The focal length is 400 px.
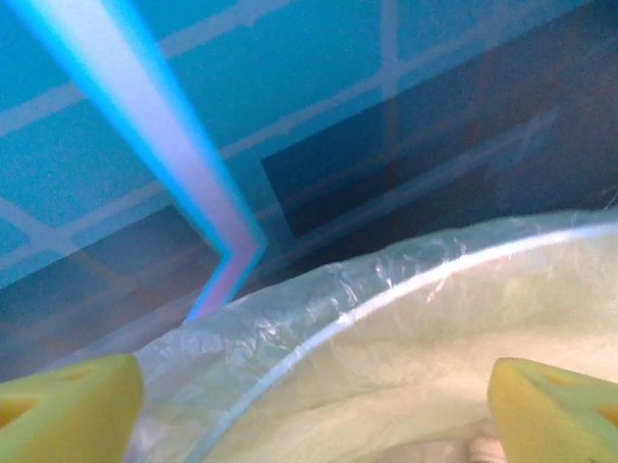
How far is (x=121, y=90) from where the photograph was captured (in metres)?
0.086

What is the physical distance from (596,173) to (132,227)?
297 millimetres

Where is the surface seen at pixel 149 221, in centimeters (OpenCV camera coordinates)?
(-4.9, -0.3, 12.2)

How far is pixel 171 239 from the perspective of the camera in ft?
0.438

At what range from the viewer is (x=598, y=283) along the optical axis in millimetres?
100

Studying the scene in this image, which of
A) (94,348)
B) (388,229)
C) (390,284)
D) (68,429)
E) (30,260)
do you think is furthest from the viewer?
(388,229)

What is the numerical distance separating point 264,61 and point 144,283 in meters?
0.093

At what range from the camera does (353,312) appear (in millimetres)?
89

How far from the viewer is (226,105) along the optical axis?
0.333ft

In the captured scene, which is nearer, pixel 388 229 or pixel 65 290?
pixel 65 290

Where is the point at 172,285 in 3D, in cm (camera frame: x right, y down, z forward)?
(-5.3, 2.1, 15.6)

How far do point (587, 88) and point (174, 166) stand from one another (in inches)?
7.15

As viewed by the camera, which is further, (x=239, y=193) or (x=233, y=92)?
(x=239, y=193)

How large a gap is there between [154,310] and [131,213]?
6.2cm

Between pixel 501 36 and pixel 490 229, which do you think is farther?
pixel 501 36

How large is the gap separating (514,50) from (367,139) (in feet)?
0.192

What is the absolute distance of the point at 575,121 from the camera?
0.197 m

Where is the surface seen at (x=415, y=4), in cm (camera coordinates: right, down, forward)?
(2.8, -5.9, 10.3)

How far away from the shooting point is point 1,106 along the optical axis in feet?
0.257

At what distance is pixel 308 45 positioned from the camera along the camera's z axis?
3.86 inches

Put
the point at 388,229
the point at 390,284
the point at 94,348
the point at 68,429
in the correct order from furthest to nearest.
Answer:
the point at 388,229, the point at 94,348, the point at 390,284, the point at 68,429

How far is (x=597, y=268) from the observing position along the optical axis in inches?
3.80

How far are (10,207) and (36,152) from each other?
0.019 metres
